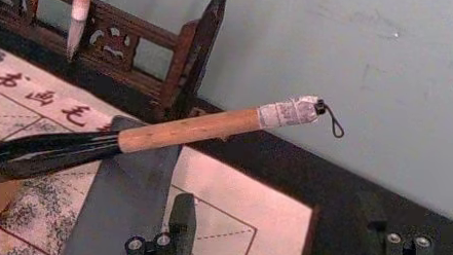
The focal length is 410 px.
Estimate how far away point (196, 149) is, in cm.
37.4
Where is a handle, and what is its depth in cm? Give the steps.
Location: (299, 110)
Opposite edges: (118, 140), (317, 107)
Size in the image = √((317 - 118)² + (140 - 107)²) = 202 px
Real size ≈ 11.2 cm
Distance from the camera = focal length · real size / size in the image = 410 · 11.2 / 202 = 22.7 cm
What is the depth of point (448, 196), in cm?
42.5
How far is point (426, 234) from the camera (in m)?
0.39
